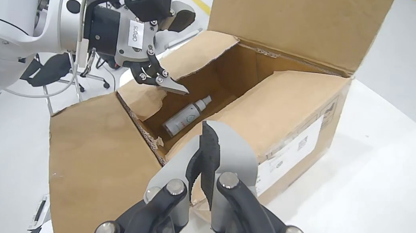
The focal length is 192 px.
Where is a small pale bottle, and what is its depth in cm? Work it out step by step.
Pixel: (184, 118)
Endpoints: (166, 131), (210, 97)
Size in the image = √((210 - 166)² + (131 - 97)²) = 56 px
Physical size ≈ 12.1 cm
Depth = focal length × physical size / size in the image = 192 × 12.1 / 56 = 41.5 cm
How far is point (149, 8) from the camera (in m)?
0.171
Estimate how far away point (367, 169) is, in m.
0.292
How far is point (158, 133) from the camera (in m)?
0.397
